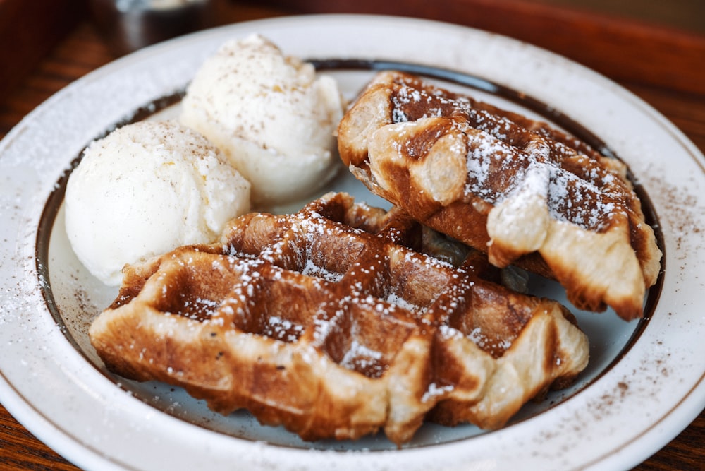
Prompt: which one closer to camera, the scoop of vanilla ice cream @ [149, 196] or the waffle @ [340, 328]?
Response: waffle

Prompt: Tell me how much more distant pixel [261, 157] is than pixel [25, 314]. I need it in m. Number only.
Response: 0.046

Prompt: Find the distance between pixel [392, 340] and the camera. I need it in m. Number only.
Response: 0.257

Prompt: Would pixel [352, 57] be more than 0.25 m from the camera in this shot? (Y/N)
Response: Y

Prompt: Next, the distance between the scoop of vanilla ice cream @ [149, 196] and the waffle @ [340, 328]. I need it in m. Number only.
Response: 0.078

Prompt: For the log: distance between pixel [25, 314] and pixel [392, 340], in m? Number only.
Response: 0.104

